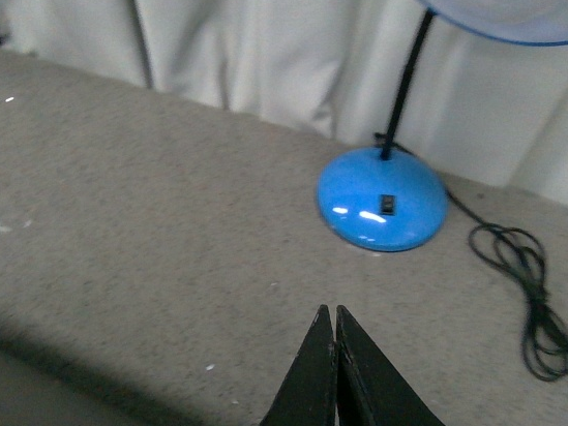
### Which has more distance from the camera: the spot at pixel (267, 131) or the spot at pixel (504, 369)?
spot at pixel (267, 131)

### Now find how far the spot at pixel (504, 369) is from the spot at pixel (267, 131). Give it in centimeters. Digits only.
38.6

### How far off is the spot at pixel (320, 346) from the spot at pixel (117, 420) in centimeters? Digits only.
30.2

